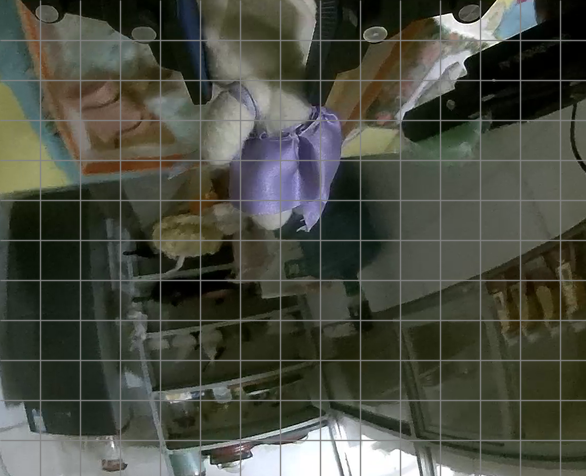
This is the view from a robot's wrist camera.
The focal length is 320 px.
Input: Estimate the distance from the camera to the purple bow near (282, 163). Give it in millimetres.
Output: Around 121 mm
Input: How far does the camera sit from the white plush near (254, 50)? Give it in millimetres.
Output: Around 95 mm
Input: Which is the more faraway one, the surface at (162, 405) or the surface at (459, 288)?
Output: The surface at (162, 405)
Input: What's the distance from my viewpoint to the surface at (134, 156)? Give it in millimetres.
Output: Around 309 mm
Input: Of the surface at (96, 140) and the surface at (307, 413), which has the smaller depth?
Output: The surface at (96, 140)
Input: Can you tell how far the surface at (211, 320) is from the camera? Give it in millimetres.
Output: Around 2035 mm
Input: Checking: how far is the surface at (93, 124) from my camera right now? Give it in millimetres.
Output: Around 226 mm
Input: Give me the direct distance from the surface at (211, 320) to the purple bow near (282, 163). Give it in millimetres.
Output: Around 2062 mm
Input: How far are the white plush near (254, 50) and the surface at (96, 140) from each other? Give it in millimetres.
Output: Around 270 mm
